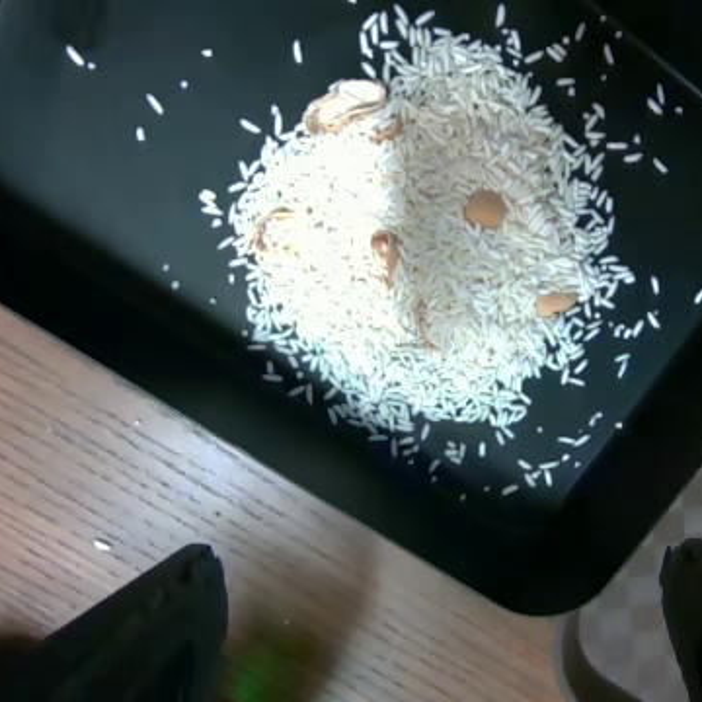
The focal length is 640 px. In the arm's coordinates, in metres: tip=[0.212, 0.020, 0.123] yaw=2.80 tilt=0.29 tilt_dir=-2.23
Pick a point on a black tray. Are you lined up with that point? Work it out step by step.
Black tray: at (80, 194)
Going straight down, the gripper lands at: (403, 382)
Error right in the image ≈ -0.105 m
Error up in the image ≈ 0.063 m
Image right, in the arm's axes = (cos(yaw), sin(yaw)) = (cos(2.80), sin(2.80)) = (-0.942, 0.335)
Image up, in the arm's axes = (-sin(yaw), cos(yaw)) = (-0.335, -0.942)
Move = error right × image right + error up × image up = -0.105 × (-0.942, 0.335) + 0.063 × (-0.335, -0.942) = (0.078, -0.095) m
New position = tip + move = (0.212, 0.020) + (0.078, -0.095) = (0.290, -0.075) m
Distance to move = √(0.078² + (-0.095)²) = 0.123 m
Lined up (within 0.02 m)? 0.123 ≥ 0.02, so no
